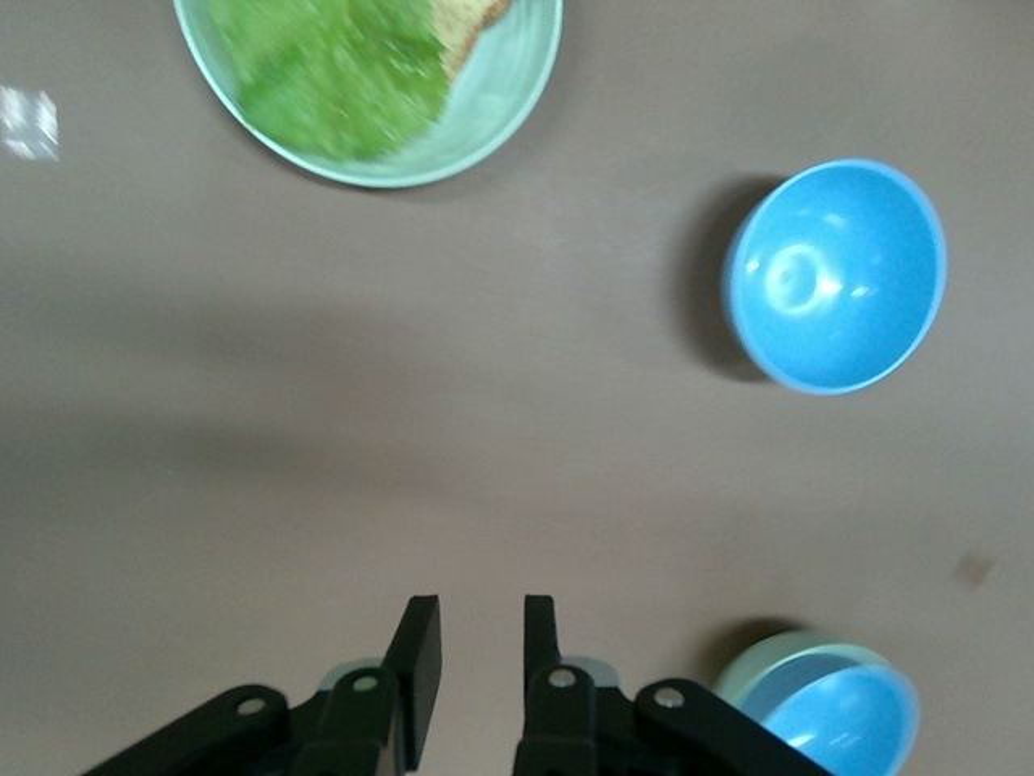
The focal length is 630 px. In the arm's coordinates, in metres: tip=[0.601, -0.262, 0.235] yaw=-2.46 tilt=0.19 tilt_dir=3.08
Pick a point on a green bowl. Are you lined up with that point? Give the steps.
Green bowl: pixel (501, 84)
Where the gripper would land: (451, 413)
Error right in the image ≈ 0.036 m
Error up in the image ≈ 0.192 m
Image right, in the arm's axes = (cos(yaw), sin(yaw)) = (cos(-2.46), sin(-2.46)) = (-0.777, -0.630)
Image up, in the arm's axes = (-sin(yaw), cos(yaw)) = (0.630, -0.777)
Move = error right · image right + error up · image up = 0.036 · (-0.777, -0.630) + 0.192 · (0.630, -0.777) = (0.093, -0.172) m
Goal = tip + move = (0.601, -0.262) + (0.093, -0.172) = (0.694, -0.434) m
Length of the move = √(0.093² + (-0.172)²) = 0.196 m
Lined up (within 0.02 m)? 0.196 ≥ 0.02, so no
